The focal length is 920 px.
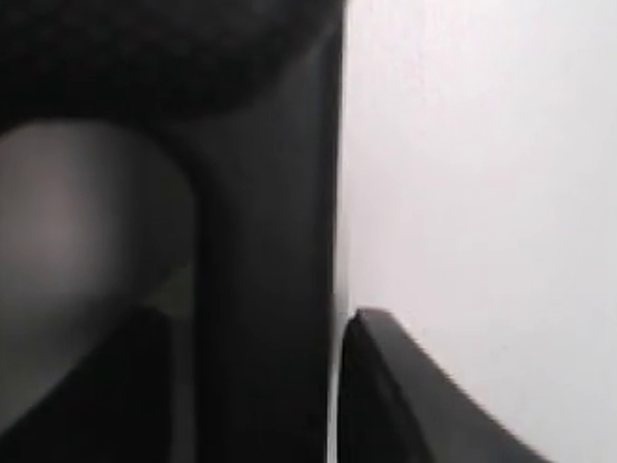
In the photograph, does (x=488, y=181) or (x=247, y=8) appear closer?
(x=247, y=8)

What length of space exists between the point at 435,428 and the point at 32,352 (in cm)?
6.7

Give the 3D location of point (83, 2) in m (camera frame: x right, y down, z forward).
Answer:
(-0.016, -0.016, 0.065)

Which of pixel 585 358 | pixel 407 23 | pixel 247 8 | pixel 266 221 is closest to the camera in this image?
pixel 247 8

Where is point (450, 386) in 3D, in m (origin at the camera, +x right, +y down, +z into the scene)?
(0.015, 0.016, 0.098)

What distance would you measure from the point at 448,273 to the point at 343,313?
0.055 feet

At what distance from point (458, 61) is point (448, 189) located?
0.02m

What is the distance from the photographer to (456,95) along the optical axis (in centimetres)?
13.2

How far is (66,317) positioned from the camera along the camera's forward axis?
0.13 metres

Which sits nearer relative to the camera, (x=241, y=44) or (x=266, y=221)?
(x=241, y=44)

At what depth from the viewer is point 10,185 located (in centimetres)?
12.5

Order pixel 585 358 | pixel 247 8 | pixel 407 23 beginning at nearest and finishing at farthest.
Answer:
pixel 247 8, pixel 407 23, pixel 585 358

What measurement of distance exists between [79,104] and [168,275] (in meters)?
0.06

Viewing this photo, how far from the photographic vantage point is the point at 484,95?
13.3 cm

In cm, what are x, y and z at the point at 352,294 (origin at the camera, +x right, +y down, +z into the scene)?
(0.6, 0.9, 13.9)

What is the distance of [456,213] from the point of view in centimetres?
13.8

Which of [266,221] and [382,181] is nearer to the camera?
[266,221]

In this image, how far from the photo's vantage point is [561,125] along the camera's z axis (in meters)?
0.14

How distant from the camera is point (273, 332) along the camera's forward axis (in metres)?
0.10

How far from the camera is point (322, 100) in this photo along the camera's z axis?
0.296 ft

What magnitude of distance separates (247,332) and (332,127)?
0.02 metres

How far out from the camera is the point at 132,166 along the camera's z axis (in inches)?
4.96
